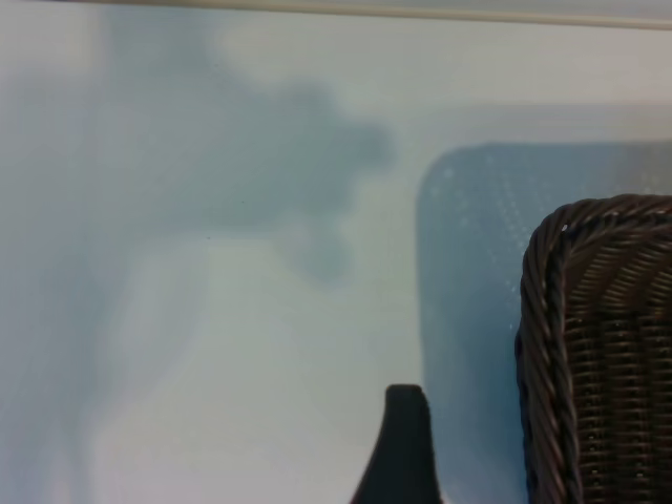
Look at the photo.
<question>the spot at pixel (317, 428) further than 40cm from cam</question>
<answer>nope</answer>
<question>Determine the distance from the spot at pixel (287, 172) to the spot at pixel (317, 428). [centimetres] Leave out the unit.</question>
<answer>12.5</answer>
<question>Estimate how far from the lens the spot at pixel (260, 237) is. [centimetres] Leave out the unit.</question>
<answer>26.9</answer>
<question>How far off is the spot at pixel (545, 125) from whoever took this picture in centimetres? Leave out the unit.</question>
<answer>29.7</answer>
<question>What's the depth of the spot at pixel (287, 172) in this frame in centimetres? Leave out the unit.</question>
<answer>27.7</answer>
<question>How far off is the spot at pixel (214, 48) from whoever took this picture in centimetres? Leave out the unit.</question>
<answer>28.9</answer>
